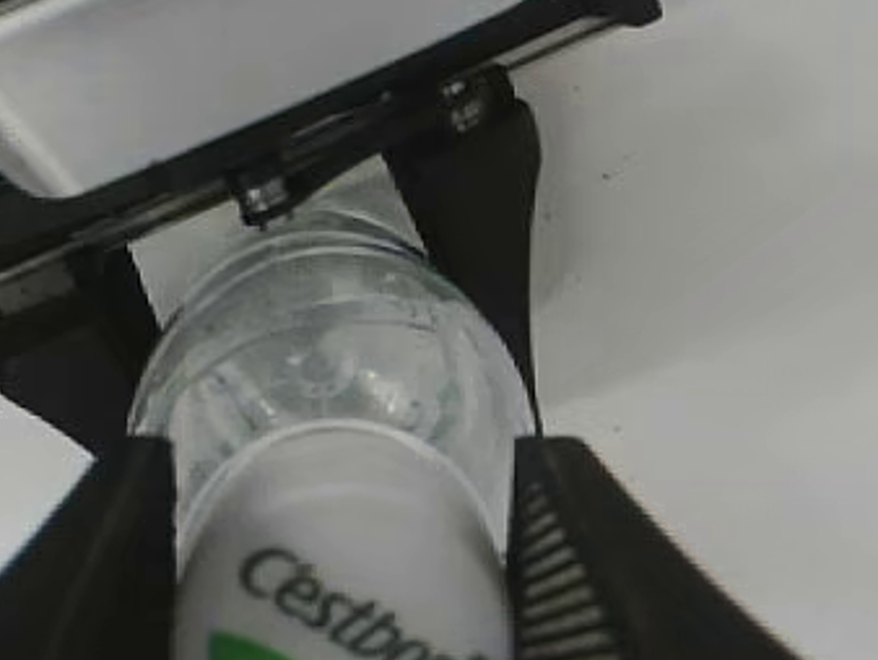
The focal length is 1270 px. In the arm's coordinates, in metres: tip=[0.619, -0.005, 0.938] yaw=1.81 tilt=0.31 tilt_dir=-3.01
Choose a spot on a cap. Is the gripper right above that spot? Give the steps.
Cap: pixel (341, 650)
Spot straight below the gripper: (347, 533)
Gap right in the picture: about -0.001 m
Gap up in the picture: about -0.002 m
Picture right, in the arm's axes = (cos(yaw), sin(yaw)) = (cos(1.81), sin(1.81)) = (-0.237, 0.972)
Picture up, in the arm's axes = (-sin(yaw), cos(yaw)) = (-0.972, -0.237)
Move = gap right * picture right + gap up * picture up = -0.001 * (-0.237, 0.972) + (-0.002) * (-0.972, -0.237) = (0.002, 0.000) m
New position = tip + move = (0.619, -0.005) + (0.002, 0.000) = (0.621, -0.005) m
Length of the move = sqrt(0.002^2 + 0.000^2) = 0.002 m
Lined up (within 0.02 m)? 0.002 < 0.02, so yes
